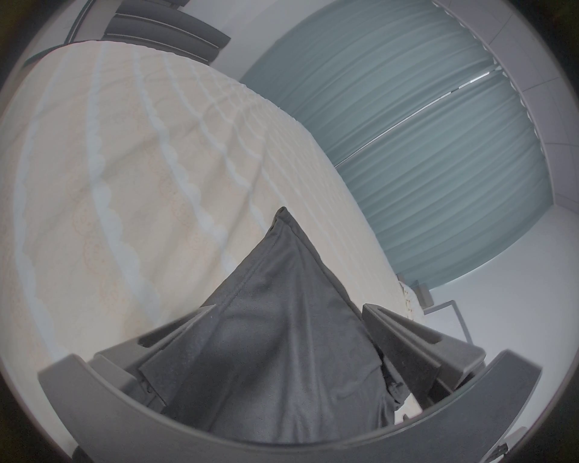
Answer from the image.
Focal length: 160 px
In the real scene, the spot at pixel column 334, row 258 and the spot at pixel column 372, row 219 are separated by 132.0 cm, point to point.
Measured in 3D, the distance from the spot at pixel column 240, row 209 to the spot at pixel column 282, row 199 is 10.3 cm.
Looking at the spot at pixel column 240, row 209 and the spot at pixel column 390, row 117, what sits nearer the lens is the spot at pixel column 240, row 209.
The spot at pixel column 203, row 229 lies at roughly 12.8 cm from the camera.
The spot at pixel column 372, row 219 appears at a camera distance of 141.0 cm.
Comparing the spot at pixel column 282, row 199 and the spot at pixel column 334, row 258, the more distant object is the spot at pixel column 334, row 258.
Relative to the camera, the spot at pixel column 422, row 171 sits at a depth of 106.7 cm.
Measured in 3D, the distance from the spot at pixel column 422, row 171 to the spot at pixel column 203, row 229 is 165.9 cm.
